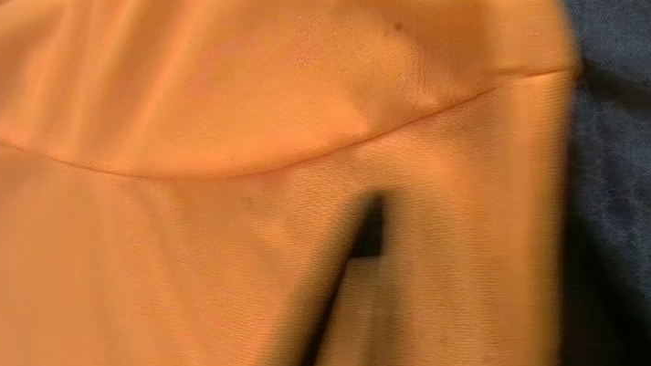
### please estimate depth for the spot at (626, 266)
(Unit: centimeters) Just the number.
11.0

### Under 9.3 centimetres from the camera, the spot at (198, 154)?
No

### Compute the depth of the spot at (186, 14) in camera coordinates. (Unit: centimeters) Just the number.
15.9

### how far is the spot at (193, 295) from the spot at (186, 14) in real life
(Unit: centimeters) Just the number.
7.2

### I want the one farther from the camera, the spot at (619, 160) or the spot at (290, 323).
spot at (290, 323)

